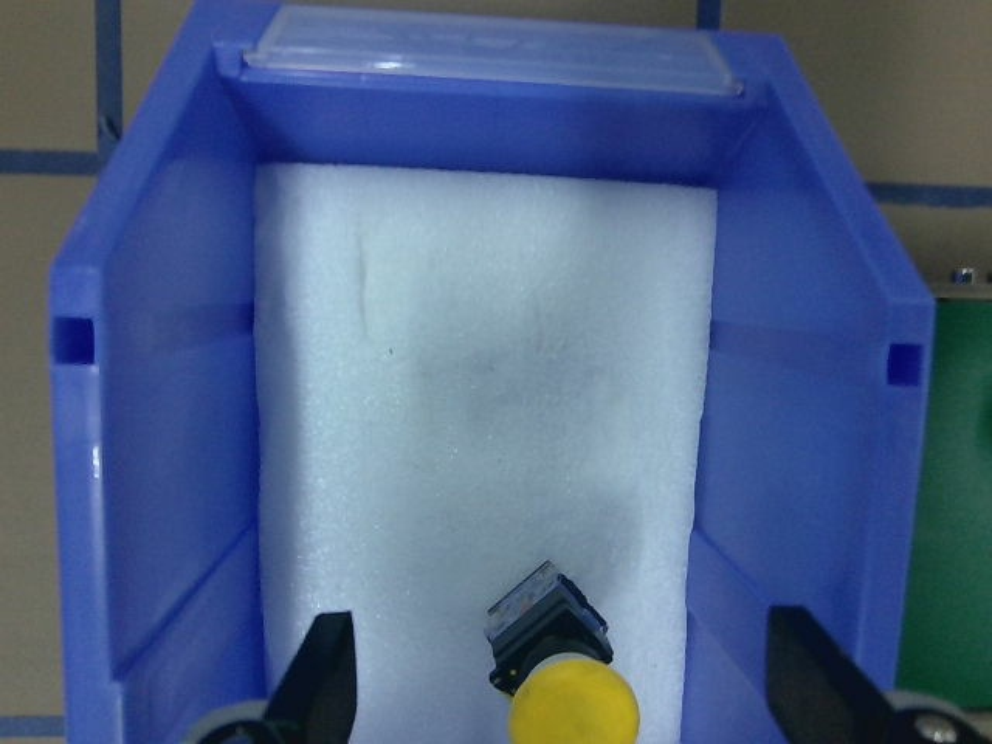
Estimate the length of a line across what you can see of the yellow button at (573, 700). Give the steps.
Actual span: about 3.3 cm
Opposite edges: (512, 700), (636, 700)
Span in pixels = 636 - 512 = 124 px
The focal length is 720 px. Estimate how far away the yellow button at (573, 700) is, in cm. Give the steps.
Depth = focal length * actual span / span in pixels = 720 * 3.3 / 124 = 19.2 cm
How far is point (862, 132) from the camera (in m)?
0.272
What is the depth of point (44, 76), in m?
0.247
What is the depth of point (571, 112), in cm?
22.1
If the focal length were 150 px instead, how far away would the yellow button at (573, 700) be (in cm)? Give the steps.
Depth = focal length * actual span / span in pixels = 150 * 3.3 / 124 = 4.0 cm
